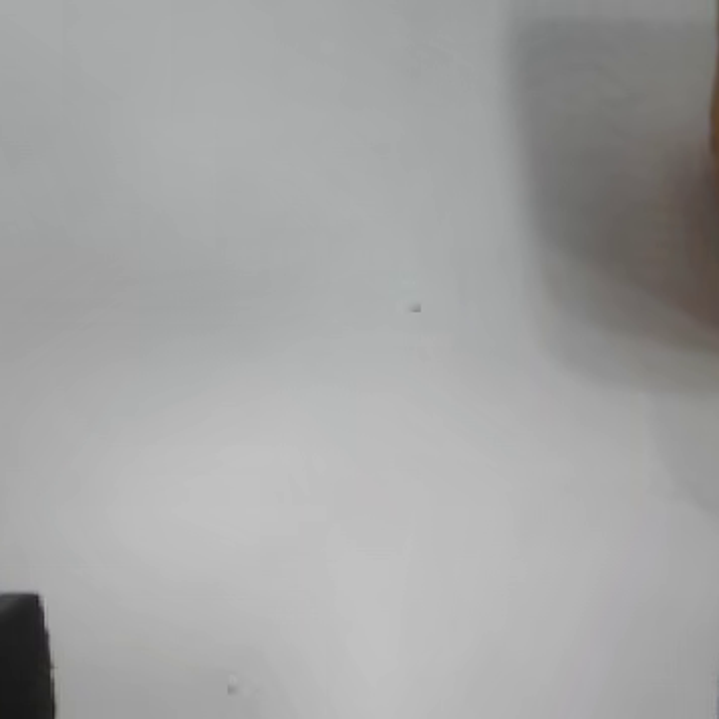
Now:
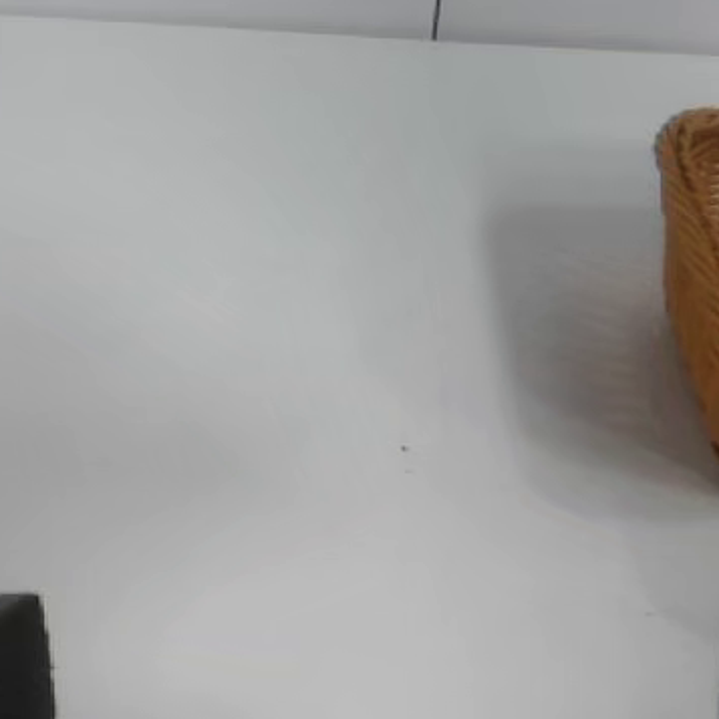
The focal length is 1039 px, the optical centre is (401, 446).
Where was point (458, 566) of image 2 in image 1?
[469, 437]
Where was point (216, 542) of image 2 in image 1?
[210, 407]
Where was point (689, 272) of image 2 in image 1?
out of view
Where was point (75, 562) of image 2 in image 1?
[59, 426]
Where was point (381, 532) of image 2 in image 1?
[388, 398]
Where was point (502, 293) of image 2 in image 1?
[527, 122]
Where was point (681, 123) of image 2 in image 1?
out of view
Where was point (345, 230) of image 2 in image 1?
[352, 44]
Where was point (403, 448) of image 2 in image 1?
[413, 303]
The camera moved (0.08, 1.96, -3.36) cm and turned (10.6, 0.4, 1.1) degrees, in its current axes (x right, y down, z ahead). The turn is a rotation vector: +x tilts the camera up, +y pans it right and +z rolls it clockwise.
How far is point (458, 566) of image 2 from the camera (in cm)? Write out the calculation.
In image 1: (469, 437)
Lens distortion: small
Without the rotation = (469, 437) rotated by (-10.6, -0.4, -1.1) degrees = (464, 630)
Disparity in y = 630 - 566 = 64 px
Pixels from centre = 630 - 446 = 184 px
Depth = (focal length * move down - pixels from centre * move ahead) / disparity = (1039 * 1.96 - 184 * (-3.36)) / 64 = (2036.44 - (-618.24)) / 64 = 2654.68 / 64 = 41.5 cm
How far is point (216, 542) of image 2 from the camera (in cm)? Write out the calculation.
In image 1: (210, 407)
Lens distortion: small
Without the rotation = (210, 407) rotated by (-10.6, -0.4, -1.1) degrees = (202, 604)
Disparity in y = 604 - 542 = 62 px
Pixels from centre = 604 - 446 = 158 px
Depth = (focal length * move down - pixels from centre * move ahead) / disparity = (1039 * 1.96 - 158 * (-3.36)) / 62 = (2036.44 - (-530.88)) / 62 = 2567.32 / 62 = 41.4 cm
